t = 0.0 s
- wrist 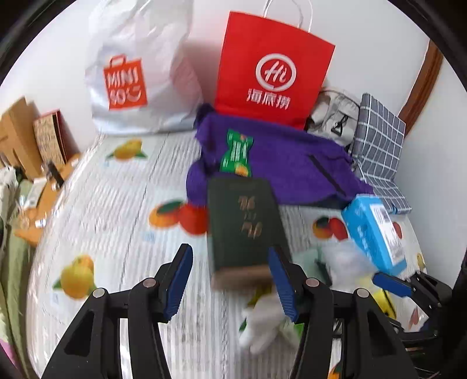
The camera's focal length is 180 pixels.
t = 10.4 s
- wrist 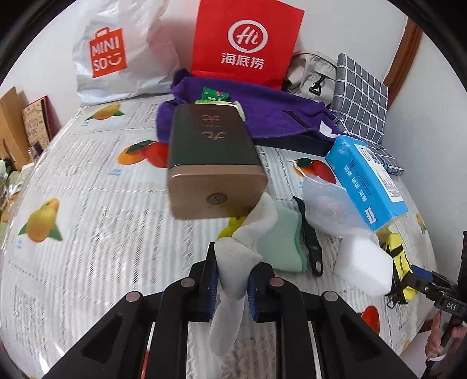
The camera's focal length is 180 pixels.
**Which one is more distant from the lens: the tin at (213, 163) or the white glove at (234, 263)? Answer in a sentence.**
Of the tin at (213, 163) and the white glove at (234, 263), the one farther from the camera is the tin.

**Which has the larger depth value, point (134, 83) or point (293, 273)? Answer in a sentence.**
Measured from the camera, the farther of point (134, 83) and point (293, 273) is point (134, 83).

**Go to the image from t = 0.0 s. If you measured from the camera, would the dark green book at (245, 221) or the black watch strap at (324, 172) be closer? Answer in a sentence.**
Of the two, the dark green book at (245, 221) and the black watch strap at (324, 172), the one nearest the camera is the dark green book.

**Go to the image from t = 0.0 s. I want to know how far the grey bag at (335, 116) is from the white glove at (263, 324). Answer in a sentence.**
The segment joining the grey bag at (335, 116) and the white glove at (263, 324) has a length of 47.5 cm.

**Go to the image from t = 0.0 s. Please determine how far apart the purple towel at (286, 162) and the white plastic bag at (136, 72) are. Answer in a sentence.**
The vector from the purple towel at (286, 162) to the white plastic bag at (136, 72) has a length of 32.2 cm.

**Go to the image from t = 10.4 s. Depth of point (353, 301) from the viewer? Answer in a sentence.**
Looking through the camera, point (353, 301) is about 14.4 cm away.

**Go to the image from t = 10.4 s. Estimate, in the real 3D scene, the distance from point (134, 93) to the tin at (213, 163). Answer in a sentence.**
The tin at (213, 163) lies at a distance from point (134, 93) of about 30.9 cm.

